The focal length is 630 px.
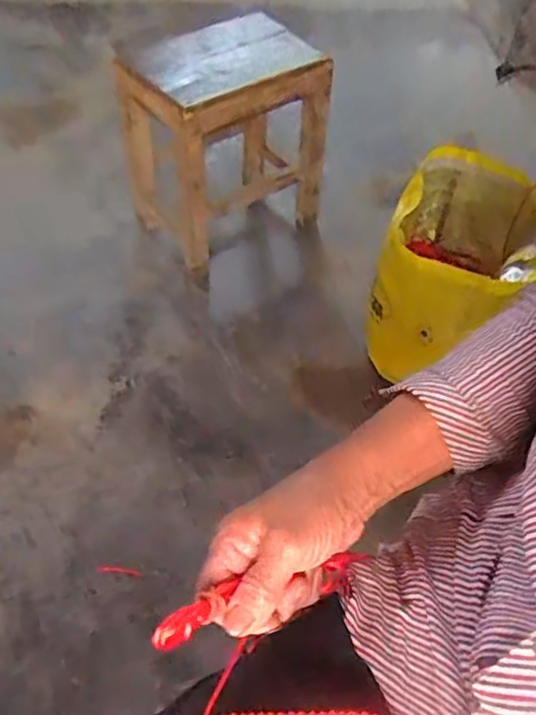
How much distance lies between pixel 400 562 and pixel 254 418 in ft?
1.821

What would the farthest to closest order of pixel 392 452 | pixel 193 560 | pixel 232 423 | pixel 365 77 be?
pixel 365 77 → pixel 232 423 → pixel 193 560 → pixel 392 452

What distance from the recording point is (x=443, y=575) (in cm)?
36.8

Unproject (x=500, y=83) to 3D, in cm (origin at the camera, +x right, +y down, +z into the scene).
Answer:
(50.3, -57.7, 141.1)

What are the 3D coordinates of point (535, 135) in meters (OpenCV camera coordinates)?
(0.575, -0.464, 1.389)

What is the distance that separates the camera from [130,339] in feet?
3.321

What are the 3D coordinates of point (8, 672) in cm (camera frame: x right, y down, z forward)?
(-29.4, 36.1, 69.2)

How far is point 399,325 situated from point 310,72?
398 mm

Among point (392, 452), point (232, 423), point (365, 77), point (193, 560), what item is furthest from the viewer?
point (365, 77)

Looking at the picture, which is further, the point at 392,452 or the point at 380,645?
the point at 392,452

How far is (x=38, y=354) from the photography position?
0.964 m

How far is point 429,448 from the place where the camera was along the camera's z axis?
15.57 inches

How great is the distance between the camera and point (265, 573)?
0.343 m

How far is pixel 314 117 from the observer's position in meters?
1.040

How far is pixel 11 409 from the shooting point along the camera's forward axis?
90.1cm

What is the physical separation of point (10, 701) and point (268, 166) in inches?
37.35

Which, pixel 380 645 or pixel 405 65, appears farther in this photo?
pixel 405 65

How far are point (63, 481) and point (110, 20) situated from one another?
1193 mm

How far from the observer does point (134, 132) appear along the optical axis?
1012mm

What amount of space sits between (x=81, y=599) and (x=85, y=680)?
99mm

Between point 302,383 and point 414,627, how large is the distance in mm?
649

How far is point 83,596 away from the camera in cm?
75.1
